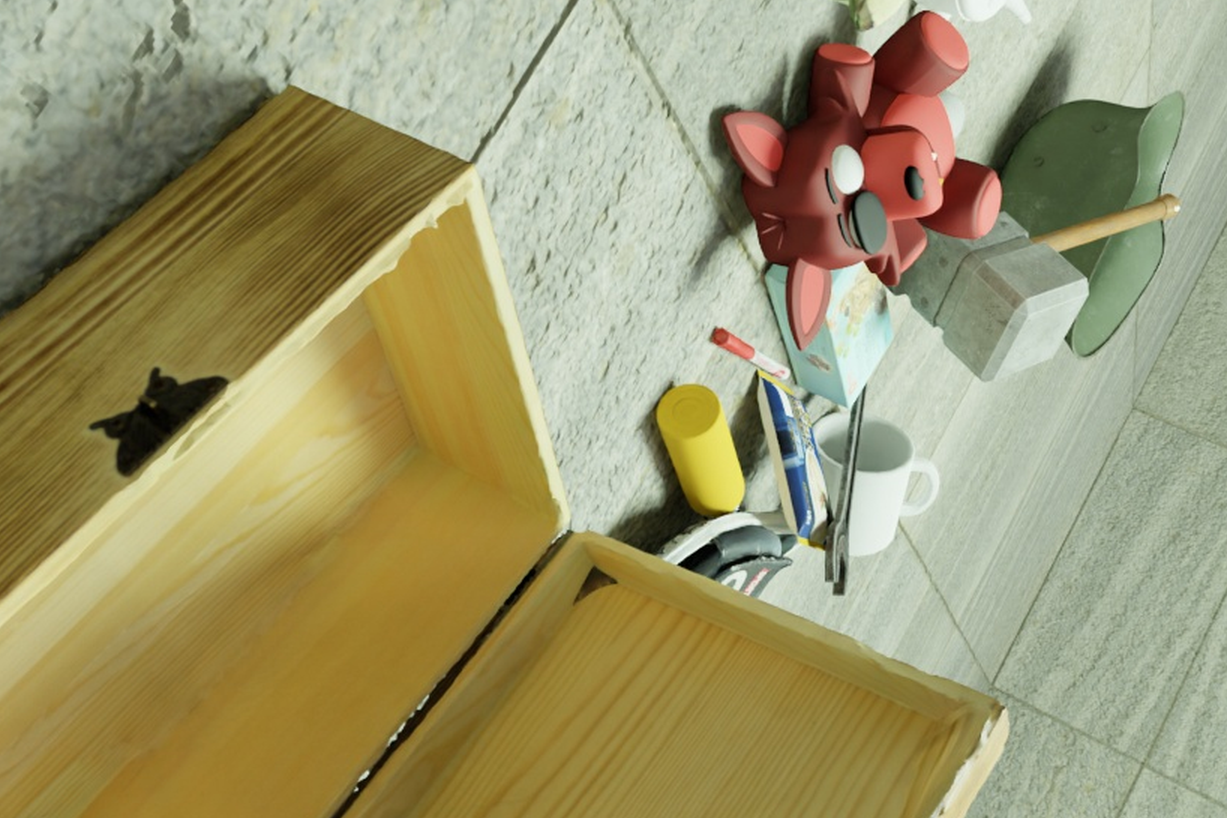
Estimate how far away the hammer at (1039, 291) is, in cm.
112.6
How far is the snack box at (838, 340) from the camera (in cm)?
103.0
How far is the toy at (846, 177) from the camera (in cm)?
88.3
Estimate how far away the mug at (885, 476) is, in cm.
119.6
